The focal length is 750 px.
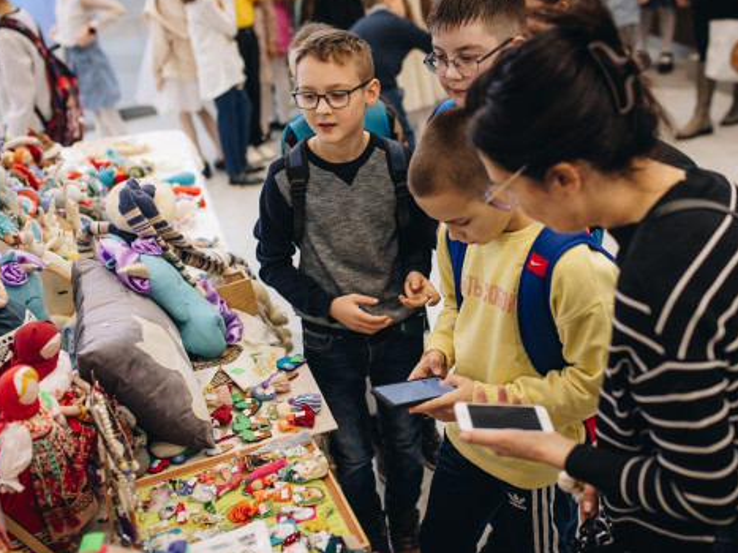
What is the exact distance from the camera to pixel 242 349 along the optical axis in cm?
241

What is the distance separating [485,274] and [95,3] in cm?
467

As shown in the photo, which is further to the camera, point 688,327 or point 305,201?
point 305,201

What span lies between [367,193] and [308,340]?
0.49 metres

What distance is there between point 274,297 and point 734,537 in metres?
3.06

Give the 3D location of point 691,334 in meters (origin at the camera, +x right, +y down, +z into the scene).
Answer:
(0.40, 0.07, 0.93)

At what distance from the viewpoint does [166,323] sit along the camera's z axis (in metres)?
2.12

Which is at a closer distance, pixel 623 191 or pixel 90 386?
pixel 623 191

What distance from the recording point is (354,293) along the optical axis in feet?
6.81

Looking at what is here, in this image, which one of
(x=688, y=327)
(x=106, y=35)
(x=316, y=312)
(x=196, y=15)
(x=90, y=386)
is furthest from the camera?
(x=106, y=35)

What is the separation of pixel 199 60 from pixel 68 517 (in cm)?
409

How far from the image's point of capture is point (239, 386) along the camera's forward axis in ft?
7.14

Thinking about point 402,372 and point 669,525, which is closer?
point 669,525

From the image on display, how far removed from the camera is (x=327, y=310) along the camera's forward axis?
204 cm

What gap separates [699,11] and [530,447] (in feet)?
16.1

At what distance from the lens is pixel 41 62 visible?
14.3ft

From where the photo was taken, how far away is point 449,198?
146 centimetres

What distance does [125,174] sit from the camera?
11.4ft

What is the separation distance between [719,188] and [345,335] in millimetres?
1278

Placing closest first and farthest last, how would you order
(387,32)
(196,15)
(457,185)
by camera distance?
(457,185) < (387,32) < (196,15)

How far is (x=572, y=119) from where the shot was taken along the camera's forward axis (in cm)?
94

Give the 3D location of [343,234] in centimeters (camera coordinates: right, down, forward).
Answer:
(-7, -11, 204)

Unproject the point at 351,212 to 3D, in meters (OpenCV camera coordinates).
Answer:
(-0.05, -0.17, 2.02)
